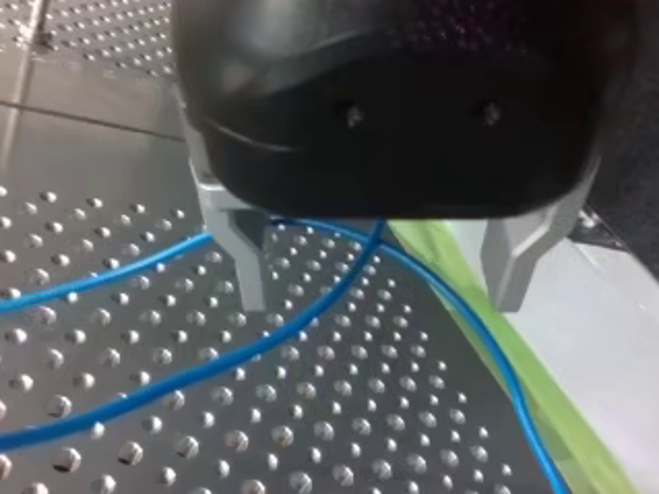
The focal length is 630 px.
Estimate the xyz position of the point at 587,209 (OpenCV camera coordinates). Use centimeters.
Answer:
(26.9, -3.9, 65.6)

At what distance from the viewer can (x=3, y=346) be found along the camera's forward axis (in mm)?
216

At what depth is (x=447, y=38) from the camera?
0.07 meters

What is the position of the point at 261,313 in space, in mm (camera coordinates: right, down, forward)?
(-32, 31, 291)

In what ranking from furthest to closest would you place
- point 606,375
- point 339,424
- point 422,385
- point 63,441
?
point 606,375 → point 422,385 → point 339,424 → point 63,441

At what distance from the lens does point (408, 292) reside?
14.37 inches

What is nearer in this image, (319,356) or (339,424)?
(339,424)

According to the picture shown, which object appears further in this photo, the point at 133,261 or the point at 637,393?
the point at 637,393

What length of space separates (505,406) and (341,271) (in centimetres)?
11.2

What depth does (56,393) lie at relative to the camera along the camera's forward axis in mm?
212

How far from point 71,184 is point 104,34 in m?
0.17

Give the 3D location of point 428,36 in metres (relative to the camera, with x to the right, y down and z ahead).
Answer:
(0.011, -0.024, 0.071)

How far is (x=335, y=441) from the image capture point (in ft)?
0.83

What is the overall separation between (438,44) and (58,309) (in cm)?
20.8

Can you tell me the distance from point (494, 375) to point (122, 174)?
22.5 centimetres

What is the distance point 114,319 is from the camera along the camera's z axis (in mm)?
248

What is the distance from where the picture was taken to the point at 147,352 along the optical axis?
0.24 metres

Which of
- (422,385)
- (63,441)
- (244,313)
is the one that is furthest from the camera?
(422,385)

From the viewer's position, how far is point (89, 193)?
0.30 meters

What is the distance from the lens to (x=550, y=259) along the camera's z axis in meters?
0.51

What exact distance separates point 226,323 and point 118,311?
46 mm

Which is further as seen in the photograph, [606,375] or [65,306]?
[606,375]

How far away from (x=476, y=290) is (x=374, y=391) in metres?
0.14
